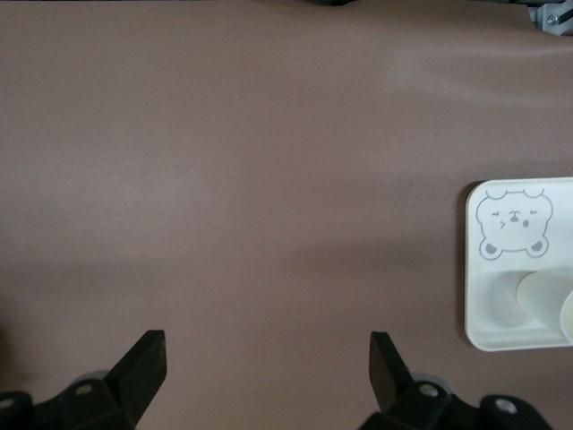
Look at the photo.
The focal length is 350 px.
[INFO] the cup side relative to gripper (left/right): right
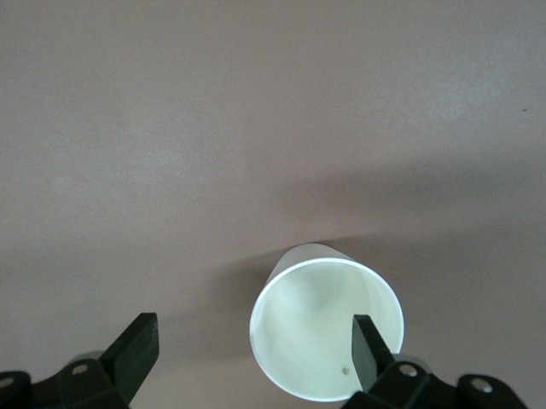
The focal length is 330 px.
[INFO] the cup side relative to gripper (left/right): right
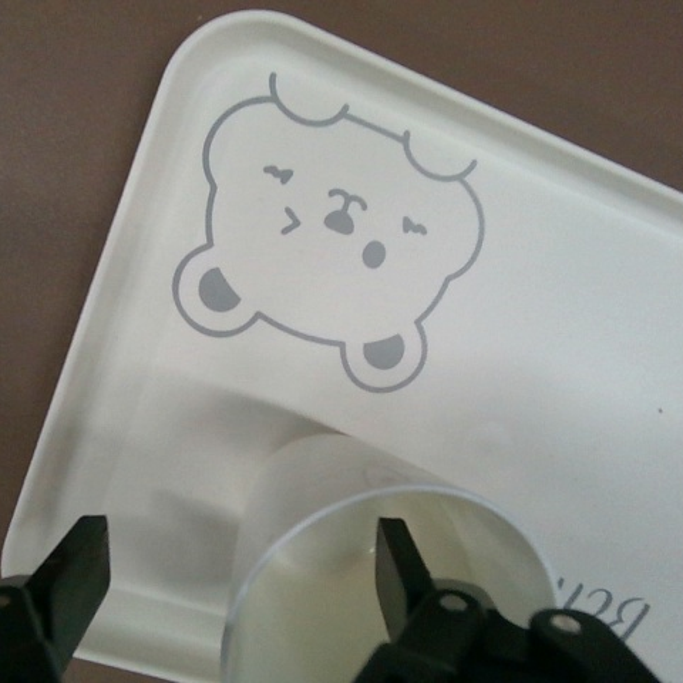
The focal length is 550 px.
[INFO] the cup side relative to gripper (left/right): right
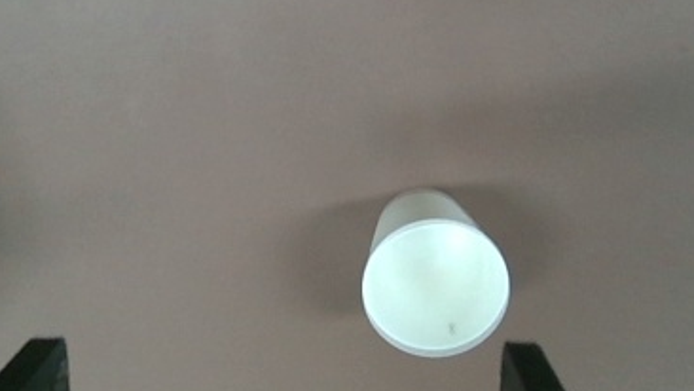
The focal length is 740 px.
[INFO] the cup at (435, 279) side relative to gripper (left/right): right
